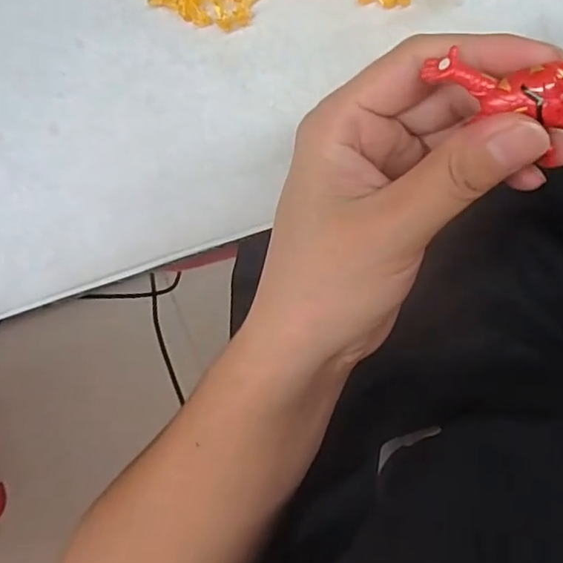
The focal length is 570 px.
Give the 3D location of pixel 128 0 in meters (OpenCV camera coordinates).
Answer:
(-0.064, -0.120, 0.234)

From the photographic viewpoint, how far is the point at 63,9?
0.24 m

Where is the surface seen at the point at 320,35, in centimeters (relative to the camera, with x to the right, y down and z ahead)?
(1.6, -10.1, 21.8)

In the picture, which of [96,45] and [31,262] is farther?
[31,262]

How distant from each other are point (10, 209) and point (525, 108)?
228 mm

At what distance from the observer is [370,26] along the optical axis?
21.2cm

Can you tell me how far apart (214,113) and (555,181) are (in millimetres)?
202

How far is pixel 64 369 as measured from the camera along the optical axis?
1.39 metres

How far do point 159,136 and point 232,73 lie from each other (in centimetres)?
4.2

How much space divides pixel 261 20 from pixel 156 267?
116 mm

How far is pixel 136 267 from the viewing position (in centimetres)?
26.4

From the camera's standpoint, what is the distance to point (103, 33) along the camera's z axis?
0.789ft

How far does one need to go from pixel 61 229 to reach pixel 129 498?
0.12 metres

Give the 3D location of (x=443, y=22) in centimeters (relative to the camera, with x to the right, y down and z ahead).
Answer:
(6.3, -10.2, 20.2)

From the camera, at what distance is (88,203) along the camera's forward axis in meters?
0.27

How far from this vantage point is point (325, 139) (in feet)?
0.54

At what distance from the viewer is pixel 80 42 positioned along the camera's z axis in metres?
0.24

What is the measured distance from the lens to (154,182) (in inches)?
9.91

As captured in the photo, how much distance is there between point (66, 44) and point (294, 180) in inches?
5.52
